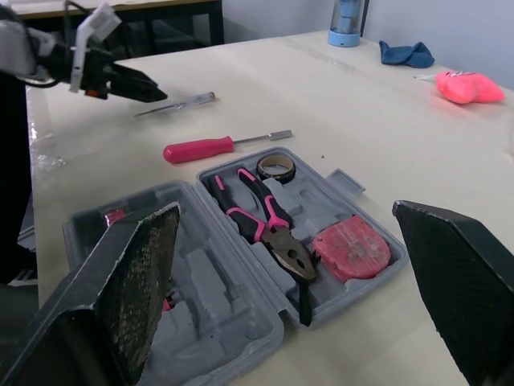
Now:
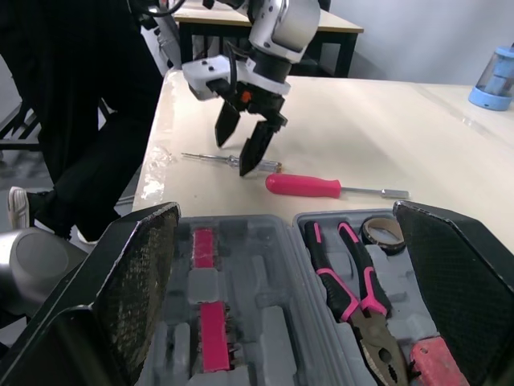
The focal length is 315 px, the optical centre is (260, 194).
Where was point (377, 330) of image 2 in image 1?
[283, 238]
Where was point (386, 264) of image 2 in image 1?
[282, 190]
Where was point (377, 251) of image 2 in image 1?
[272, 182]
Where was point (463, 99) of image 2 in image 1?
[324, 43]
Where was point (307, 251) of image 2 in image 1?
[214, 199]
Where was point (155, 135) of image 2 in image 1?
[35, 144]
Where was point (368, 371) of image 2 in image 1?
[282, 269]
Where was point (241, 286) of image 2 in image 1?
hidden
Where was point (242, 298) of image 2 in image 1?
hidden
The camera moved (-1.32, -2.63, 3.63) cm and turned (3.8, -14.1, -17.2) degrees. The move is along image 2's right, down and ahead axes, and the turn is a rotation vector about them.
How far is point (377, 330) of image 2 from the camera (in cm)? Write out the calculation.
Match in image 1: (283, 238)
Lens distortion: small
With the camera's turn undone = (283, 238) rotated by (-3.8, 14.1, 17.2) degrees = (345, 279)
Parallax in y = 279 - 330 = -51 px
Pixels from centre = 279 - 194 = 85 px
Depth = (focal length · move down - pixels from centre · move ahead) / parallax = (315 · (-2.63) - 85 · 3.63) / (-51) = (-828.45 - 308.55) / (-51) = -1137 / (-51) = 22.3 cm
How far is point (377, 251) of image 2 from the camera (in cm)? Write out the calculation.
Match in image 1: (272, 182)
Lens distortion: small
With the camera's turn undone = (272, 182) rotated by (-3.8, 14.1, 17.2) degrees = (351, 219)
Parallax in y = 219 - 251 = -32 px
Pixels from centre = 219 - 194 = 25 px
Depth = (focal length · move down - pixels from centre · move ahead) / parallax = (315 · (-2.63) - 25 · 3.63) / (-32) = (-828.45 - 90.75) / (-32) = -919.2 / (-32) = 28.7 cm
